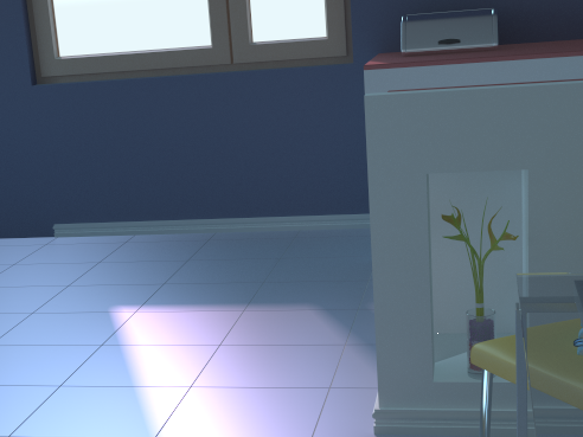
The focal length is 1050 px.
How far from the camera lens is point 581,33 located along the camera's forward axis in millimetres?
4355

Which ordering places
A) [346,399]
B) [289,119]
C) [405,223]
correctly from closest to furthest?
[405,223] → [346,399] → [289,119]

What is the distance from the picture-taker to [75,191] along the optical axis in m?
4.87

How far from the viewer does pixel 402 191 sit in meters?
2.38

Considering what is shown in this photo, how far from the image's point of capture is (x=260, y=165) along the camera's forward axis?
4691 mm

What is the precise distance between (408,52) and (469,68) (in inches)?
14.4

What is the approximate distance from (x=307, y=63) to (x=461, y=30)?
2.49ft

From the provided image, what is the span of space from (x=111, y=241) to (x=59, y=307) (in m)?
1.04

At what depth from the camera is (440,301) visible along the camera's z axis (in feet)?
9.14

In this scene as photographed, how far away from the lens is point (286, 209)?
4.71 metres

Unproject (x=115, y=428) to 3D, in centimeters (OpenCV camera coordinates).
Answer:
(-45, 53, 263)

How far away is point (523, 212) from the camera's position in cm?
263

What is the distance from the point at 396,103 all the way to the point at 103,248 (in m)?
2.56

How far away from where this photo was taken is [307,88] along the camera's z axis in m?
4.58

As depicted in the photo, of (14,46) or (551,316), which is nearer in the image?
(551,316)

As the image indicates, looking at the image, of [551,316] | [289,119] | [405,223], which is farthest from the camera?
[289,119]

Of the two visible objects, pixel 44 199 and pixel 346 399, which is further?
pixel 44 199

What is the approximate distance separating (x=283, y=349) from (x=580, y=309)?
177 cm

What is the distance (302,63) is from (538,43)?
0.98 meters

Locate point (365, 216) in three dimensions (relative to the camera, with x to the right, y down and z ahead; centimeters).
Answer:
(32, -1, 465)

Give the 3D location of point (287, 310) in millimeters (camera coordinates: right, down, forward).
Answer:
(-14, 311, 3527)

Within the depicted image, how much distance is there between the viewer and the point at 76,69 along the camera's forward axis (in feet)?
15.7

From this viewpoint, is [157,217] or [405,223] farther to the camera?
[157,217]
